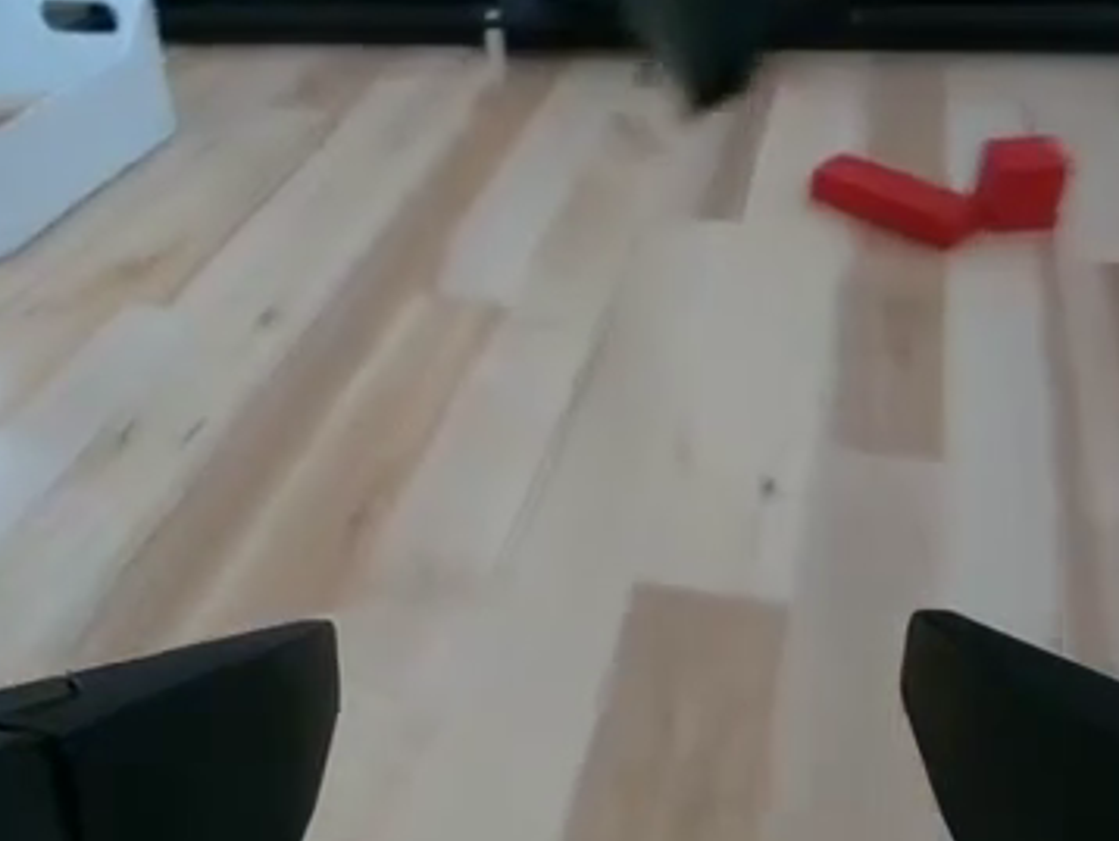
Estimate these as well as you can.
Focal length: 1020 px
In the real world, how wide is the red cube near 1023,167, in inches? Leave out the unit.
1.4
Report the depth value at the block near 864,189. Answer in inches. Leave out the unit.
17.9
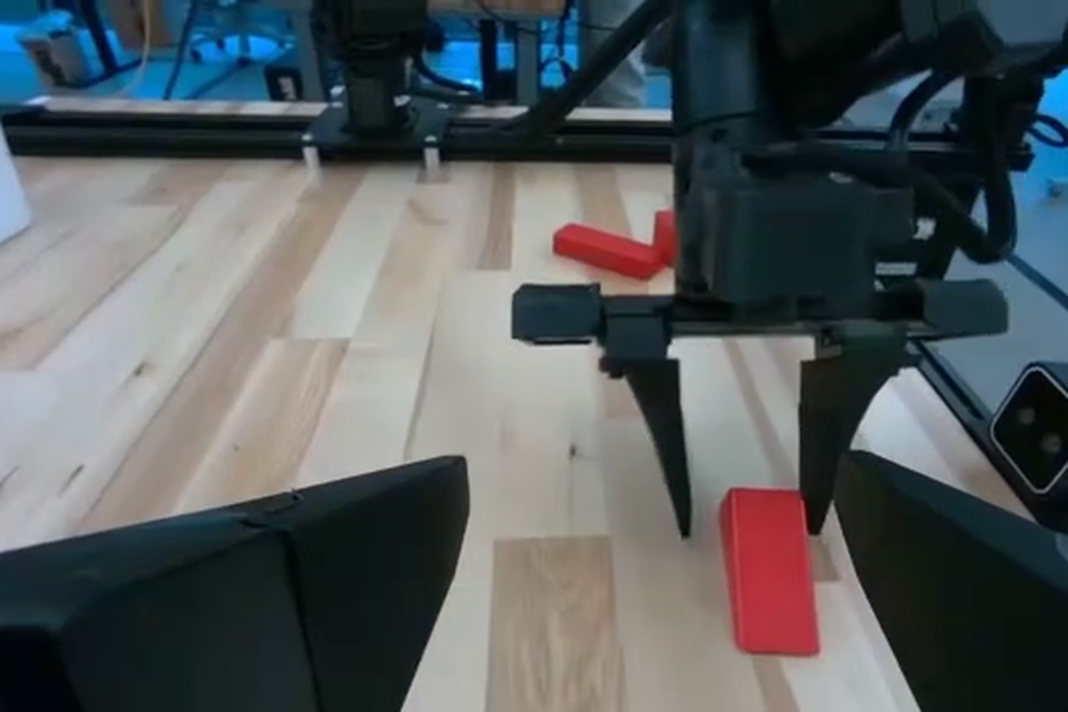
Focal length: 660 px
In the real world, how wide is the block near 760,513, in inches? Leave out the unit.
1.2
Report the depth value at the block near 760,513. Answer in inches. Leave out the unit.
9.9
